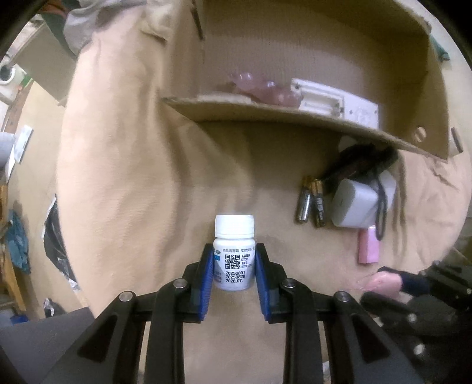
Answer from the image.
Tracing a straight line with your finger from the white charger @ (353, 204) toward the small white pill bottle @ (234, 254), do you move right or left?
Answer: Left
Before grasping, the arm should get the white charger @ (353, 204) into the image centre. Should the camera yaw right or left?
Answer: Right
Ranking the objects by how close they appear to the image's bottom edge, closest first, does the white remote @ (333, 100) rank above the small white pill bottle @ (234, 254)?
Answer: No
